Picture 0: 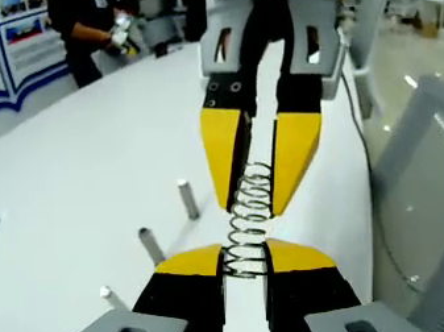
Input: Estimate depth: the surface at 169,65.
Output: 1221 mm
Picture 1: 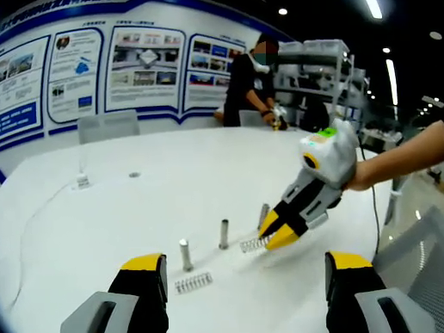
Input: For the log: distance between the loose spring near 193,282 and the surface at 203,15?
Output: 2801 mm
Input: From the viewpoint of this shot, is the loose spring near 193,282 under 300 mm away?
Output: Yes
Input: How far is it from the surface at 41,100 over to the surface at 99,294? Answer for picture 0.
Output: 2344 mm
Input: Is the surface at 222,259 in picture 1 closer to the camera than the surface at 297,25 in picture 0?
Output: No
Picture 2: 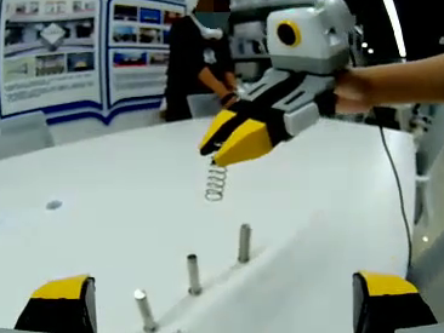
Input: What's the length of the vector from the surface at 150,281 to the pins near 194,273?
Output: 74 mm
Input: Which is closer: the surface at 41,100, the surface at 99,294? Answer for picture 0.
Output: The surface at 99,294
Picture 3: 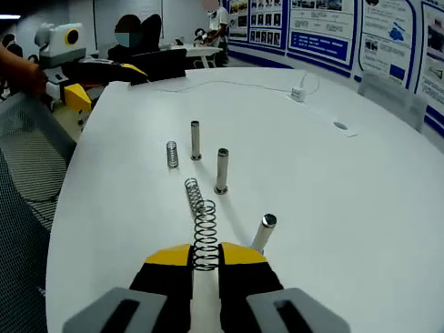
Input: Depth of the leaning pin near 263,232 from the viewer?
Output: 142 mm
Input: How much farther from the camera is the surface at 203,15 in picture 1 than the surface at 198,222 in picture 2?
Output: 1426 mm
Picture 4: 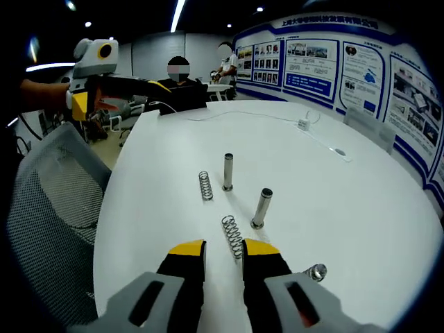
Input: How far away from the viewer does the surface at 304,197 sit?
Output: 208 mm
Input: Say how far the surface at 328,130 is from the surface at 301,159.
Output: 389 mm
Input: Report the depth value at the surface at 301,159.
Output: 297 mm
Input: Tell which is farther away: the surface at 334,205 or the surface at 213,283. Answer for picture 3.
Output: The surface at 334,205
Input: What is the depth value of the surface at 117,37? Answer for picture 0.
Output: 1303 mm
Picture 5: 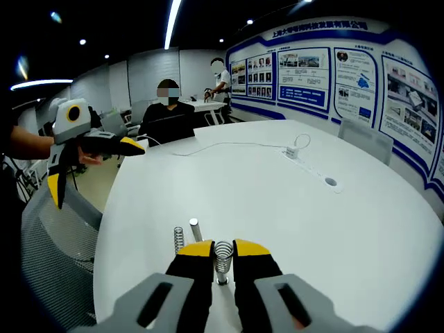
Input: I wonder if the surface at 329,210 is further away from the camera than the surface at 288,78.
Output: No
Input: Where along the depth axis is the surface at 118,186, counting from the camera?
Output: 352 mm
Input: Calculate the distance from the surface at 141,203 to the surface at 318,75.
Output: 2532 mm
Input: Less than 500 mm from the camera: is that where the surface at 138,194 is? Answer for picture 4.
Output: Yes
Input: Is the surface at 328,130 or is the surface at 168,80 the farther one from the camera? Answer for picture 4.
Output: The surface at 168,80
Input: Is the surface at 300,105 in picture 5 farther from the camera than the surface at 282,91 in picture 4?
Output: No
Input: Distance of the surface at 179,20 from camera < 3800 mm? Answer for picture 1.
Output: Yes
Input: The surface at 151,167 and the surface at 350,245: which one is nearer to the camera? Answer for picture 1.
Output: The surface at 350,245
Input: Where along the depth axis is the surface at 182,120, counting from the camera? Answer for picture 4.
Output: 505 mm
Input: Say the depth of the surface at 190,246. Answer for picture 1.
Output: 293 mm
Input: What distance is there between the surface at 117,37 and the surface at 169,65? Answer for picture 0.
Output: 385 mm
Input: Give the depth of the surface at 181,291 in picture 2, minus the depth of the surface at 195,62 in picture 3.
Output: -1879 mm
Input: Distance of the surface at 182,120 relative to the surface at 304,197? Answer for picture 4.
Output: 472 mm
